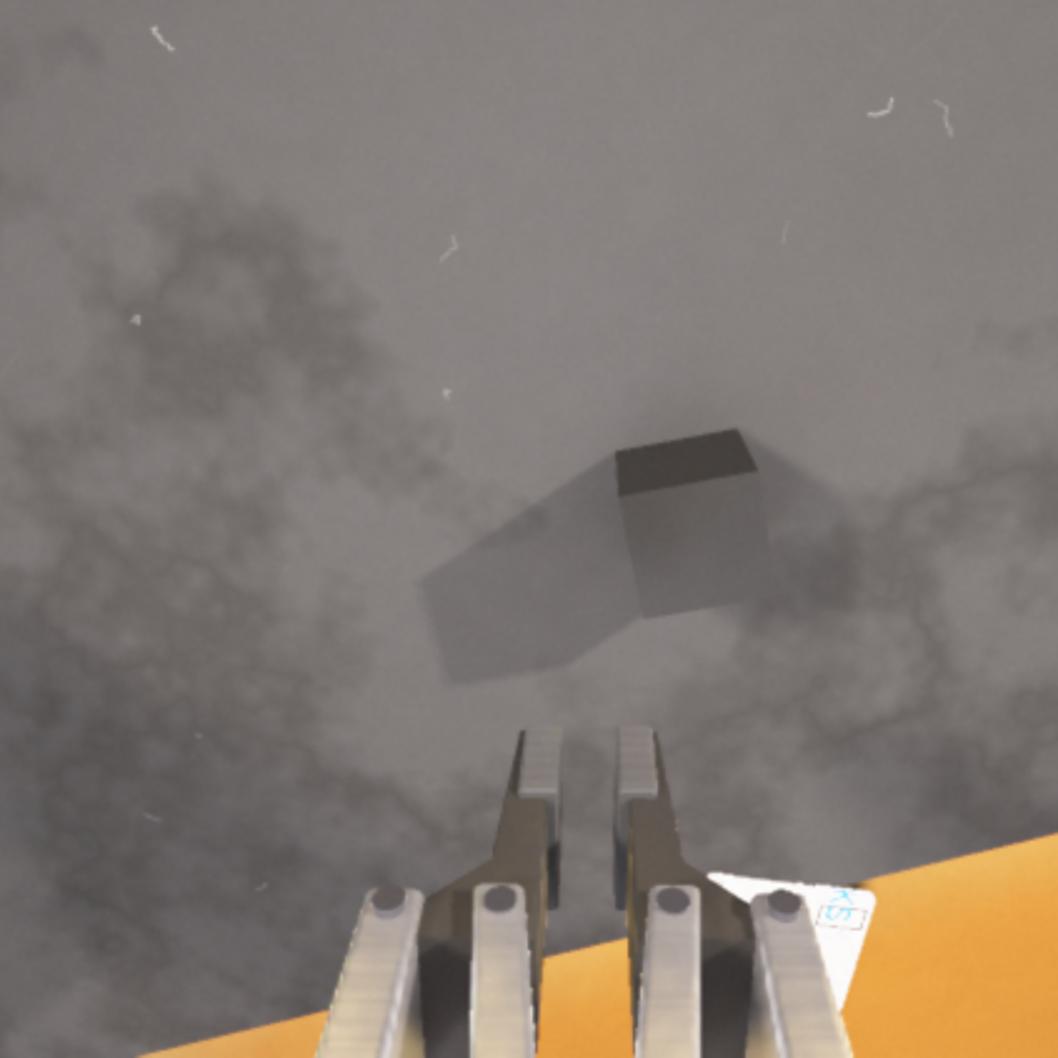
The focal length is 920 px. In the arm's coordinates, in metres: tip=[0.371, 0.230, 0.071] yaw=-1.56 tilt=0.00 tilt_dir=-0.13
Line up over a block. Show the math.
Block: at (694, 523)
Going straight down, the gripper lands at: (590, 571)
Gap right in the image ~ 0.023 m
Gap up in the image ~ 0.029 m
Image right, in the arm's axes = (cos(yaw), sin(yaw)) = (cos(-1.56), sin(-1.56)) = (0.011, -1.000)
Image up, in the arm's axes = (-sin(yaw), cos(yaw)) = (1.000, 0.011)
Move = gap right * image right + gap up * image up = 0.023 * (0.011, -1.000) + 0.029 * (1.000, 0.011) = (0.029, -0.023) m
Target = tip + move = (0.371, 0.230) + (0.029, -0.023) = (0.400, 0.207) m
Length of the move = sqrt(0.029**2 + (-0.023)**2) = 0.037 m
Lined up before the move (within 0.02 m)? 0.037 >= 0.02, so no
